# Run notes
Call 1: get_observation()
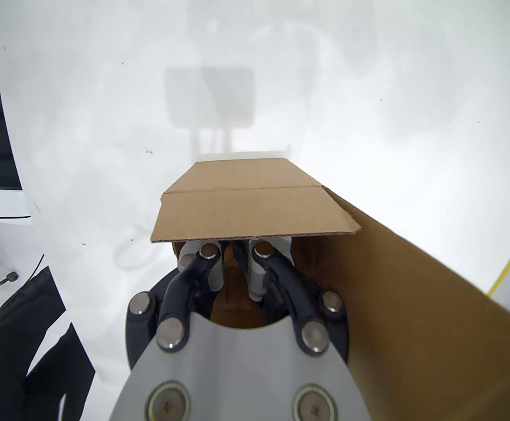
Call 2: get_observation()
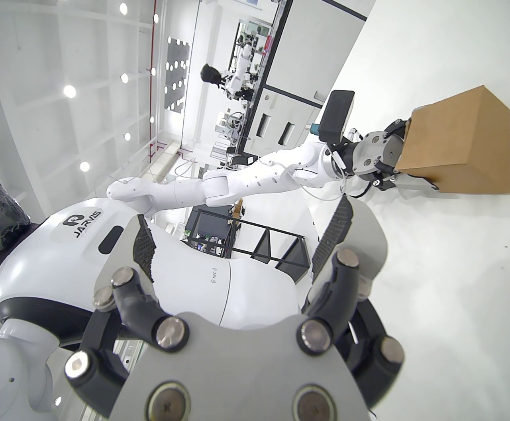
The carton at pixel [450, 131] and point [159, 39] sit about 752.5 cm from each other.
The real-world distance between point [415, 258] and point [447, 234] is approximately 5.3 cm.
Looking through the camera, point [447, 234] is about 22.1 cm away.
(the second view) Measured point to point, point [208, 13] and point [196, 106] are 247.6 cm apart.
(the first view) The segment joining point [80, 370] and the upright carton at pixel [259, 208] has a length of 85.8 cm.
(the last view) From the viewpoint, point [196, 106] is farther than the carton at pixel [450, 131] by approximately 596.5 cm.
